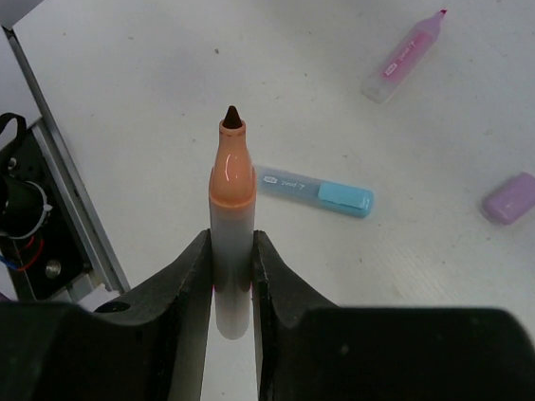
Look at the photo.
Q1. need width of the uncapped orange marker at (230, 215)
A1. About 1.4 cm.

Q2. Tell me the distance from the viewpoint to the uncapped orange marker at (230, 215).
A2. About 11.3 cm.

